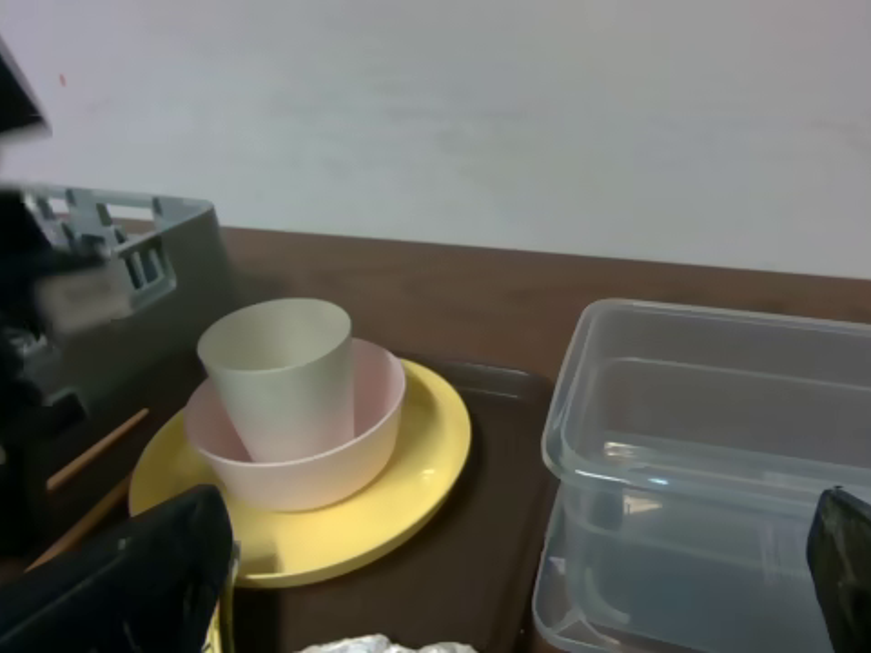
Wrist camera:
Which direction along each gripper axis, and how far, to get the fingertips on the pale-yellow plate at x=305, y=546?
Left by 10.3 cm, down by 15.0 cm and forward by 14.5 cm.
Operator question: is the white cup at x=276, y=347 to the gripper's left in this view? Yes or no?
Yes.
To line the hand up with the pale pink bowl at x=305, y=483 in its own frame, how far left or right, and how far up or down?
Left by 10.4 cm and down by 12.4 cm.
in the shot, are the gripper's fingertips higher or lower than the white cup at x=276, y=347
Lower.
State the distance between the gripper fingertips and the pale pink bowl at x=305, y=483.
23.0 cm.
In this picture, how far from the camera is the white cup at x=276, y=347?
32.5 cm.
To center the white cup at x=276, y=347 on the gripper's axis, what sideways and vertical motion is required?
Left by 13.1 cm and down by 7.5 cm.
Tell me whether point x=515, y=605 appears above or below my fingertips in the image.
Below.
